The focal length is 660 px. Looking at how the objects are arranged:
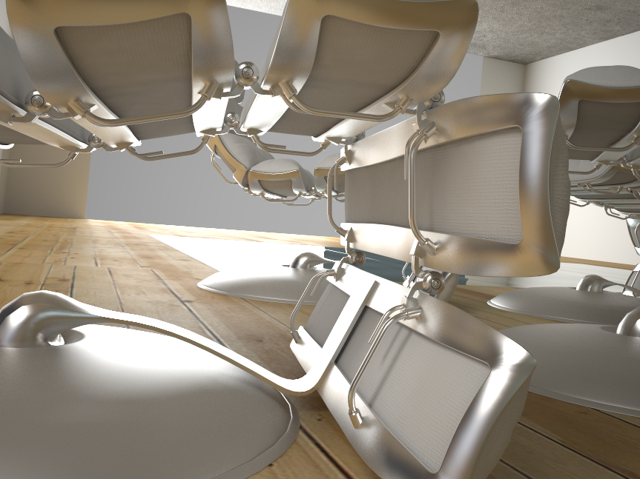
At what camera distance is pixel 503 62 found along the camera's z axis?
27.4ft

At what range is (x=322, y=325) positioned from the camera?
0.82 m

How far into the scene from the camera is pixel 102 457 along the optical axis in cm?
46

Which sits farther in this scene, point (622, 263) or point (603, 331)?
point (622, 263)

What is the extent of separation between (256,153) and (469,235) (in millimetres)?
1190

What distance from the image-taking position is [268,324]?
1.22 meters

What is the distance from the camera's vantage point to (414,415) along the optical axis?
48cm

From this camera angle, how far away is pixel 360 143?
2.55 ft

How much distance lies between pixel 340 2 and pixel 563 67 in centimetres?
815

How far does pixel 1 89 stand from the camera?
1.50ft

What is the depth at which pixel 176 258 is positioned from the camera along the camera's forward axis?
8.51 feet

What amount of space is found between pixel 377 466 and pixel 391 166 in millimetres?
307

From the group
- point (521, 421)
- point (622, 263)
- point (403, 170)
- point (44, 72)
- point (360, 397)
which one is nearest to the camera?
point (44, 72)

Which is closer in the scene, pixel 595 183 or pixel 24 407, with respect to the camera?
pixel 24 407

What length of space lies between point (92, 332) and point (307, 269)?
1067 mm

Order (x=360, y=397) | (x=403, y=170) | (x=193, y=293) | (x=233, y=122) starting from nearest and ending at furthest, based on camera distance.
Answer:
(x=360, y=397), (x=403, y=170), (x=233, y=122), (x=193, y=293)

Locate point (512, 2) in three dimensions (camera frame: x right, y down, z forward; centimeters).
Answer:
(187, -230, 620)

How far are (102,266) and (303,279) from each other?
0.74 m

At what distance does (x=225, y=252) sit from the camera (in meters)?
3.25

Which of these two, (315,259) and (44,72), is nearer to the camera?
(44,72)

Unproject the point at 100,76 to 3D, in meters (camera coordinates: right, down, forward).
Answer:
(-0.15, -0.11, 0.45)

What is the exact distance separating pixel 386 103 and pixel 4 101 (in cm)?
29

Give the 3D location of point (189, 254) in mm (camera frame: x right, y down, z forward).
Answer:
(-568, 63, 2889)
